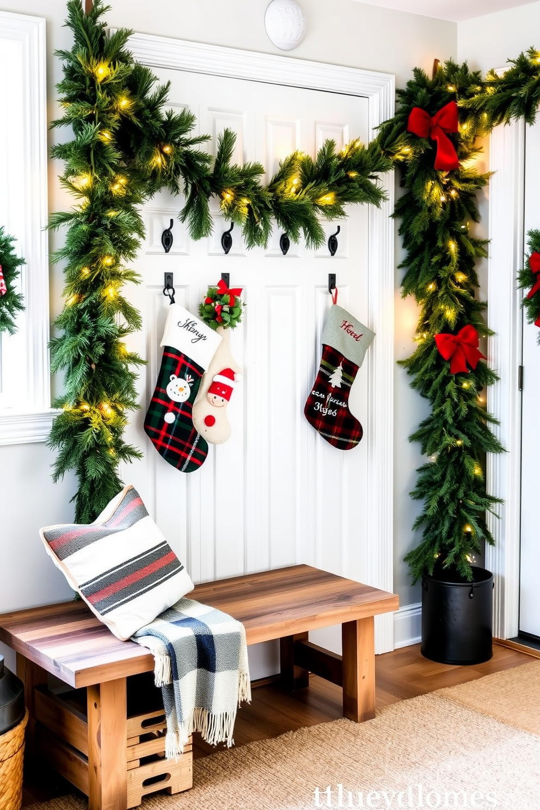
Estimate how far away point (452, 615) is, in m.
3.26
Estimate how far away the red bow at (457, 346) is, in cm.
330.1
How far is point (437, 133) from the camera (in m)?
3.18
